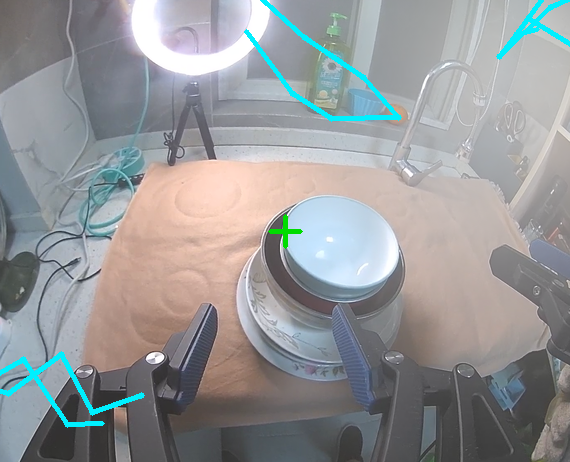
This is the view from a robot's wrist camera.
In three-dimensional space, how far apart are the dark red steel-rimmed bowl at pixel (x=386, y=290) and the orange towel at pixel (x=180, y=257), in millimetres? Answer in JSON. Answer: {"estimate_mm": 268}
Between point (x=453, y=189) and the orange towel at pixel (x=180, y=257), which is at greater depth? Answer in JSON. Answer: {"estimate": "point (x=453, y=189)"}
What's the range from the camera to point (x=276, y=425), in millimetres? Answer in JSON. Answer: {"estimate_mm": 850}
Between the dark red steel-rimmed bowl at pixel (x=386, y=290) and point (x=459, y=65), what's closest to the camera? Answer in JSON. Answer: {"estimate": "dark red steel-rimmed bowl at pixel (x=386, y=290)"}
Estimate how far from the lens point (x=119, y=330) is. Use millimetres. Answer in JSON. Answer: {"estimate_mm": 248}
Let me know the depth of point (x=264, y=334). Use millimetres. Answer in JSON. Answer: {"estimate_mm": 240}
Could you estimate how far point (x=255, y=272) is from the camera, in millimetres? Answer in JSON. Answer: {"estimate_mm": 281}
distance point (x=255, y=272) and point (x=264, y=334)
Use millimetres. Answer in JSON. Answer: {"estimate_mm": 71}
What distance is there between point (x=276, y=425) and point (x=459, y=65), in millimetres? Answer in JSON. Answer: {"estimate_mm": 1333}
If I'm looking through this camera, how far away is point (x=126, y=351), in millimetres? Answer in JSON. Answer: {"estimate_mm": 234}
